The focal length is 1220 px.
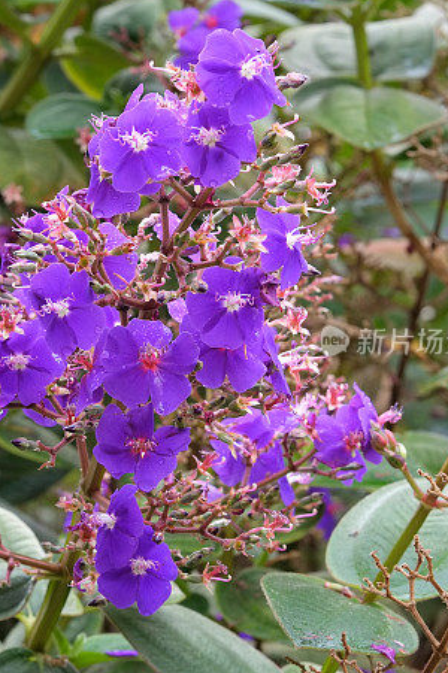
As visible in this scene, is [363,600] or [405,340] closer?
[363,600]

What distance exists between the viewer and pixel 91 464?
26.8 inches

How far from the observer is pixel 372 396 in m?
1.19

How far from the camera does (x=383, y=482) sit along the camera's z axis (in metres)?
0.90

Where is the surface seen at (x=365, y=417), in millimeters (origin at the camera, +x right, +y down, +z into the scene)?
(78, 45, 682)

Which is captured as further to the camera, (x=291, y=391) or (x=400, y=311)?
(x=400, y=311)

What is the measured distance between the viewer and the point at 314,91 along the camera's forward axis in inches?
47.3

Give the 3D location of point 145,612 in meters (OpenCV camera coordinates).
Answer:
(-0.04, 0.15, 0.64)

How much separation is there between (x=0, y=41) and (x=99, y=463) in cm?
111

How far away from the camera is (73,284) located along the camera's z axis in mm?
585

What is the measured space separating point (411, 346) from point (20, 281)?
0.52 metres

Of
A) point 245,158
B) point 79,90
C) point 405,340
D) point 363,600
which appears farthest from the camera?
point 79,90

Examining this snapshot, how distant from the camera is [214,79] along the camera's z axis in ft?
1.91

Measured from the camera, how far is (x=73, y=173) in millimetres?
1199

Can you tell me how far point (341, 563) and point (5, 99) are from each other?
0.73 meters

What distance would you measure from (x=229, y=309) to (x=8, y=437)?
0.35m

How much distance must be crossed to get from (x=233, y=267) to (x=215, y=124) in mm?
71

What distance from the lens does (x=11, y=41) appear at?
66.2 inches

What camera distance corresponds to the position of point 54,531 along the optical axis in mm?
1174

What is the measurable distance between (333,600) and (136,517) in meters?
0.13

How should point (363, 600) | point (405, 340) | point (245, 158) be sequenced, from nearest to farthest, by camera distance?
point (245, 158)
point (363, 600)
point (405, 340)

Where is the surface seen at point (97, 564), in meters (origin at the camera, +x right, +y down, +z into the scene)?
(-0.06, 0.12, 0.62)

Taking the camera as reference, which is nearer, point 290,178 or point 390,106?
point 290,178
